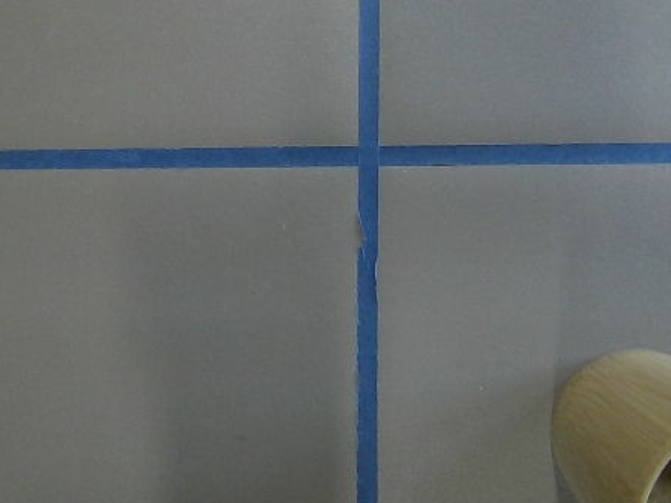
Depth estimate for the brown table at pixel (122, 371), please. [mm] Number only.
362
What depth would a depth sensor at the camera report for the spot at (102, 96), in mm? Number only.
363
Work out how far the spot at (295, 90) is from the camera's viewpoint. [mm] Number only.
351
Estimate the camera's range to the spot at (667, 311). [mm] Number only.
330
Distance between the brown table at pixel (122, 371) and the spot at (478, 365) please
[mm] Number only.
176
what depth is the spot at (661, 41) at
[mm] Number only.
330
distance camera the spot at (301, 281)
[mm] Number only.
351
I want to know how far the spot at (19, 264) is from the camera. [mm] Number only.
368
